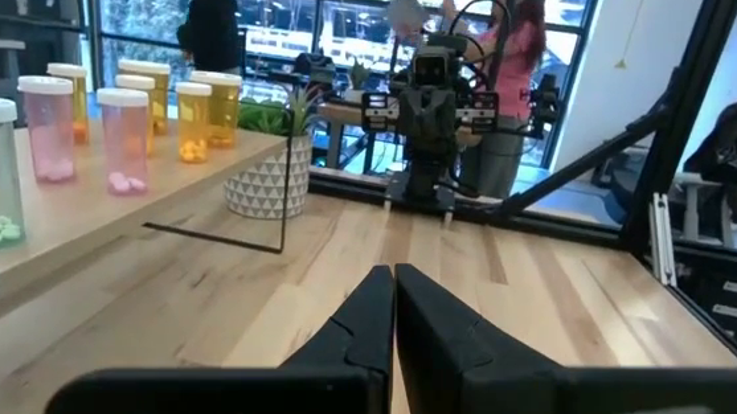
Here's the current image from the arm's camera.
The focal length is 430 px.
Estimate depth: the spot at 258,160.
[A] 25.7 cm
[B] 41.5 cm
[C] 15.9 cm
B
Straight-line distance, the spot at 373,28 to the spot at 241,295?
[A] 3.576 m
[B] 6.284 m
A
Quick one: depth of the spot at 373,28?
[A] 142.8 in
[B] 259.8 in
A
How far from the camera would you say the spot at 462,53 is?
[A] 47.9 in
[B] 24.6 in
B
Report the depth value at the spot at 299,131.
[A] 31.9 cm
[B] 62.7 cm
B
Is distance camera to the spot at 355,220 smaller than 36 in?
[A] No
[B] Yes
B
